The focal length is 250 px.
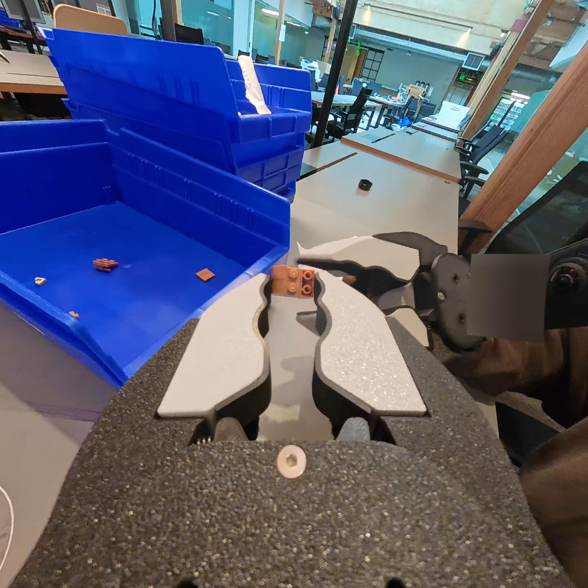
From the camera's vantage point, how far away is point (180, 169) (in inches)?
11.78

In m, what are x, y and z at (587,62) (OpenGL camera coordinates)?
(1.138, 0.899, -0.956)

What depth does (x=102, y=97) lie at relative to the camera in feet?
1.037

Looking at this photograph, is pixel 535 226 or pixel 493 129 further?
pixel 493 129

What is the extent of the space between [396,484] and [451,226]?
102.8 cm

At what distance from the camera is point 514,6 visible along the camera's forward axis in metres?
4.450

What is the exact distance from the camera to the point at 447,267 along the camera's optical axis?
18.5 cm

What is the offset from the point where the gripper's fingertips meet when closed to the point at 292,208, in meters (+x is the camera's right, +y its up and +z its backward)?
(-0.004, 0.179, -0.403)

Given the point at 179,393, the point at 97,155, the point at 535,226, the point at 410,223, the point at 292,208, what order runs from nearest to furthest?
the point at 179,393, the point at 97,155, the point at 292,208, the point at 410,223, the point at 535,226

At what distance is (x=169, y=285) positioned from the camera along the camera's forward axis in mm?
274

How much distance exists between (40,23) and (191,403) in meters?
3.701

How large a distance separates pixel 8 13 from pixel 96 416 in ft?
11.323

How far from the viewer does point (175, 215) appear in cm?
33.6

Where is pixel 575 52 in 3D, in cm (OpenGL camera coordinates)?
(441.1, 378.3, -386.0)

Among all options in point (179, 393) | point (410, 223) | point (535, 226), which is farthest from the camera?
point (535, 226)

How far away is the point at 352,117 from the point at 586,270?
460.0 cm

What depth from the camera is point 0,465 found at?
0.164m

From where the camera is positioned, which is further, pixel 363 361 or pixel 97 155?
pixel 97 155

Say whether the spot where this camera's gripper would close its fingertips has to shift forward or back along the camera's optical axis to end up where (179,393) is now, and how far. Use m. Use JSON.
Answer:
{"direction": "back", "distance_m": 0.077}

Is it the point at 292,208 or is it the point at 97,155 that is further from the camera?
the point at 292,208

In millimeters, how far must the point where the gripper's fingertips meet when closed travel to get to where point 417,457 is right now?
106

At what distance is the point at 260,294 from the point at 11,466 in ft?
0.707

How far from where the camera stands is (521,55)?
384.6 cm

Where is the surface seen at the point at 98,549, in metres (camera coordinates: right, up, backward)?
(-0.031, -0.041, -0.039)

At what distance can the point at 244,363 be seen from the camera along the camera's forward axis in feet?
0.248

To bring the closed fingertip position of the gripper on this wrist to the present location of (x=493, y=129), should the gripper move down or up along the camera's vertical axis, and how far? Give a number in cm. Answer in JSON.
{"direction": "up", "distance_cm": 248.1}

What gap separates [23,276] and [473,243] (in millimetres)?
1787
